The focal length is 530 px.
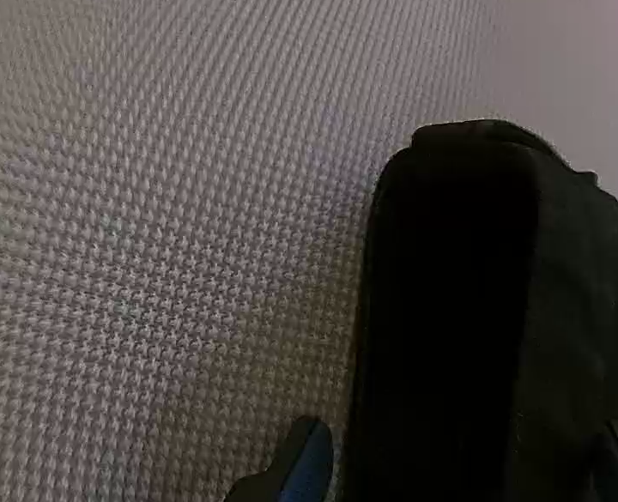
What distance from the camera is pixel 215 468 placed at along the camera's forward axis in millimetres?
111

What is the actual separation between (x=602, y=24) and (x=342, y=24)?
19.1 centimetres

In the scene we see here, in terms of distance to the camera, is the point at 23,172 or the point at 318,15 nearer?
the point at 23,172

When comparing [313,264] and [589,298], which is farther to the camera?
[313,264]

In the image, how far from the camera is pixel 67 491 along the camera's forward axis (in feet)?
0.313

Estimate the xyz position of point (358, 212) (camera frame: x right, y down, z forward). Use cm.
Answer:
(1.3, -1.1, 14.5)

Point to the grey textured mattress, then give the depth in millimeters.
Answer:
(72, 137), 113 millimeters

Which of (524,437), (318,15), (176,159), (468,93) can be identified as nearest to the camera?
(524,437)

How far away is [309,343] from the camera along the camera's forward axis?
5.11 inches

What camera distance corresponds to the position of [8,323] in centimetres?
9.8

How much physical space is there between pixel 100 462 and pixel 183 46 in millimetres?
100

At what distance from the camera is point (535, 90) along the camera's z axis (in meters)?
0.199

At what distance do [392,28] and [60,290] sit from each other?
13.0 cm

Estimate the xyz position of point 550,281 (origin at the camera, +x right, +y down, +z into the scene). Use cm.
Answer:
(5.2, 0.6, 10.5)

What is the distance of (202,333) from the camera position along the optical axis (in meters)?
0.118

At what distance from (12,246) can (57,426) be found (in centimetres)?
3.8

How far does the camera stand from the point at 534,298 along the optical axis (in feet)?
0.339

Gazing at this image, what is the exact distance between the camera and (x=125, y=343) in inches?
4.30
